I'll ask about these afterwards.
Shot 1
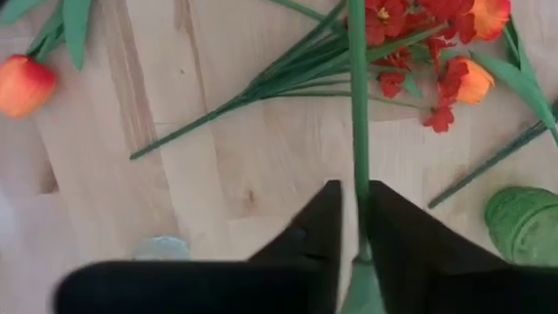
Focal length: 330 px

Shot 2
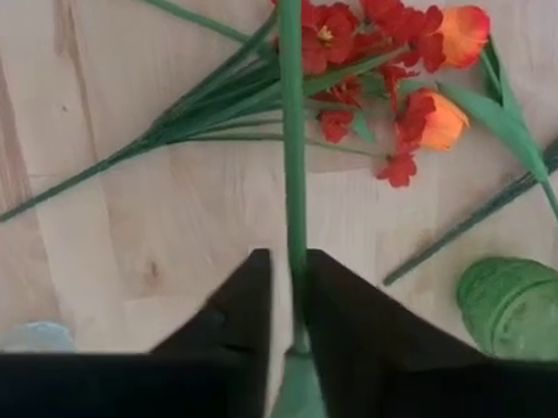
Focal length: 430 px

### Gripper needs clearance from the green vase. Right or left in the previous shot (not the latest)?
left

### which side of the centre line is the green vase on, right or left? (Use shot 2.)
right

